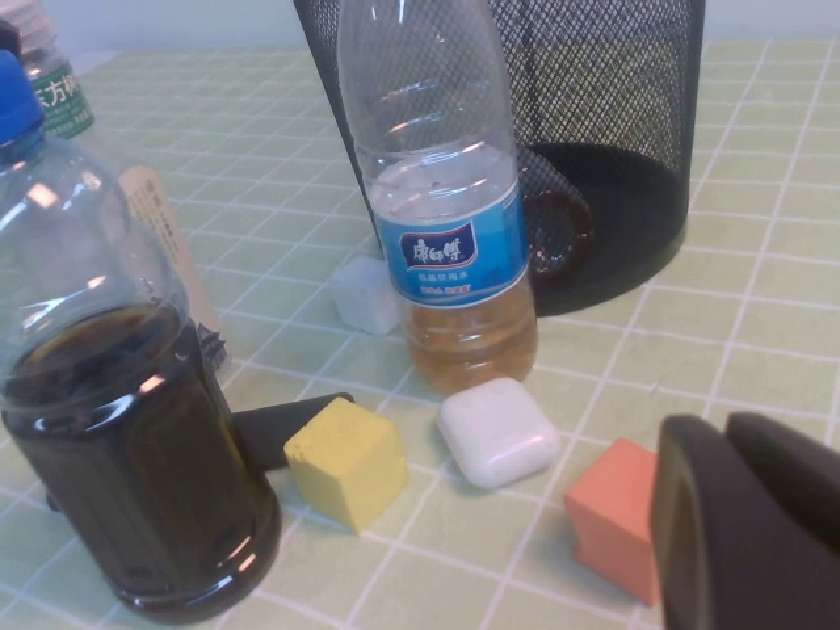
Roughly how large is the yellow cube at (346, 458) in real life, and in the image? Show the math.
Real size ≈ 5.6 cm
Edges: (311, 421), (389, 503)
Size in pixels = √((389 - 311)² + (503 - 421)²) = 113 px
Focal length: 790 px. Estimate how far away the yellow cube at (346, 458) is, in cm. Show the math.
Depth = focal length · real size / size in pixels = 790 · 5.6 / 113 = 39.2 cm
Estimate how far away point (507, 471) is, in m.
0.38
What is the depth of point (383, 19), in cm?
30.5
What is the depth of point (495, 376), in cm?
42.0
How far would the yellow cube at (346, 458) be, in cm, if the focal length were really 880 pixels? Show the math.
Depth = focal length · real size / size in pixels = 880 · 5.6 / 113 = 43.6 cm
